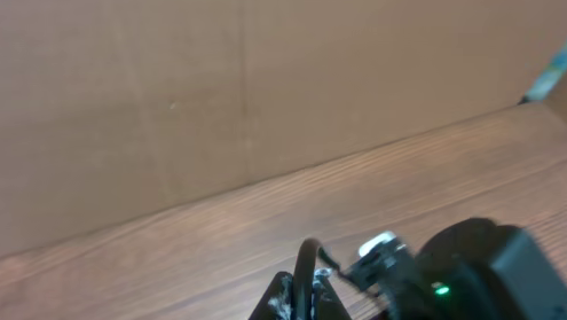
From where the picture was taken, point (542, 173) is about 73.0 centimetres away.
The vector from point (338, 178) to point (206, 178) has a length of 24.5 centimetres.
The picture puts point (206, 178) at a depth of 63.9 centimetres.
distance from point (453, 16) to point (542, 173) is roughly 40.7 centimetres
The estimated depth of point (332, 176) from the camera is 71.3 centimetres.
